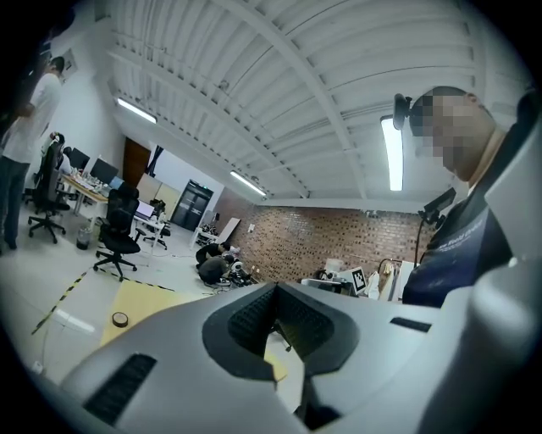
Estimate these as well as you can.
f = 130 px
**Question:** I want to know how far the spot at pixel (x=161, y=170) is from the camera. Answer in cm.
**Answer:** 487.4 cm.

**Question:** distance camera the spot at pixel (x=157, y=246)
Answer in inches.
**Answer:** 100.0 in.

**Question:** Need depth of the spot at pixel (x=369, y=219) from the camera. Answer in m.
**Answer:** 2.135 m.

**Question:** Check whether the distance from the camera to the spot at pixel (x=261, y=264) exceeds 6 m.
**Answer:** Nope.

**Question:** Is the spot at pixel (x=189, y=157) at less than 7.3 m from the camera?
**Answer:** Yep.

